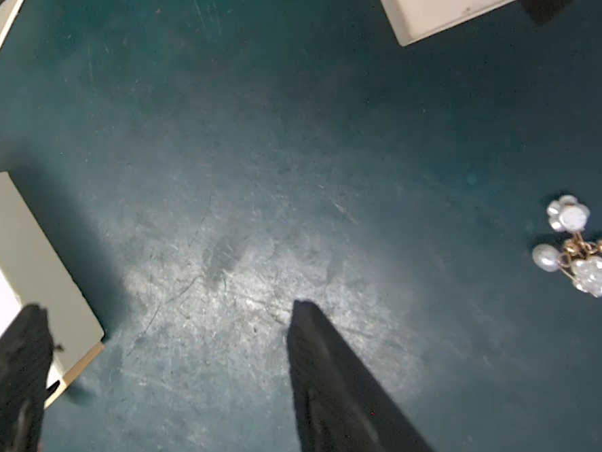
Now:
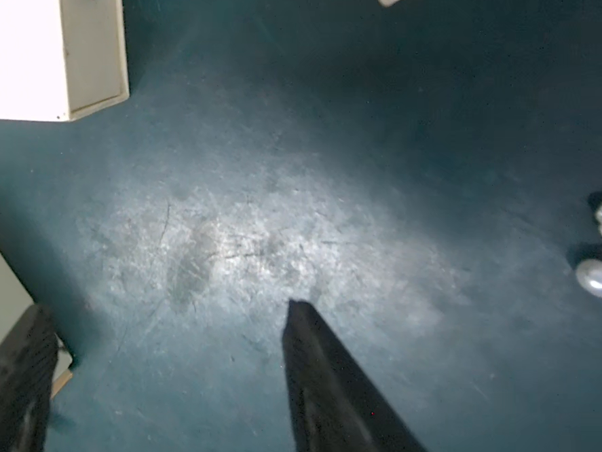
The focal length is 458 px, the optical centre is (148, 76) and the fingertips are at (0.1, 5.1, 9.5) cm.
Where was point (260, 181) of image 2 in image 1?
[292, 177]
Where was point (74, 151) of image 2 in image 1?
[129, 145]
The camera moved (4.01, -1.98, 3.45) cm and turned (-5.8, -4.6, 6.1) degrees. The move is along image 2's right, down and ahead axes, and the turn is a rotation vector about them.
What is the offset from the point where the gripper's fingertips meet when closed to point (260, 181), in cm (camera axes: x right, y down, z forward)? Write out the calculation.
In image 1: (292, 177)
Lens distortion: small
Corrected for the turn = (292, 177) rotated by (5.8, 4.6, -6.1) degrees = (339, 114)
Parallax in x = 339 − 260 = 79 px
Pixels from centre = 339 − 148 = 191 px
Depth = (focal length × move right − pixels from centre × move ahead) ÷ parallax = (458 × 4.01 − 191 × 3.45) ÷ 79 = (1836.58 − 658.95) ÷ 79 = 1177.63 ÷ 79 = 14.9 cm
Right of the camera ≈ 3.6 cm
Down from the camera ≈ 3.2 cm
Offset = (right, down, depth) − fingertips = (3.6, 3.2, 14.9) − (0.1, 5.1, 9.5) = (3.5, -1.9, 5.4) cm
Is that point where the fingertips would close? no
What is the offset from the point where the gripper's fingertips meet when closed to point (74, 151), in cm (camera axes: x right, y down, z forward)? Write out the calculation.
In image 1: (129, 145)
Lens distortion: small
Corrected for the turn = (129, 145) rotated by (5.8, 4.6, -6.1) degrees = (171, 98)
Parallax in x = 171 − 74 = 97 px
Pixels from centre = 171 − 148 = 23 px
Depth = (focal length × move right − pixels from centre × move ahead) ÷ parallax = (458 × 4.01 − 23 × 3.45) ÷ 97 = (1836.58 − 79.35) ÷ 97 = 1757.23 ÷ 97 = 18.1 cm
Right of the camera ≈ -2.9 cm
Down from the camera ≈ 2.8 cm
Offset = (right, down, depth) − fingertips = (-2.9, 2.8, 18.1) − (0.1, 5.1, 9.5) = (-3.0, -2.3, 8.6) cm
Is that point where the fingertips would close? no
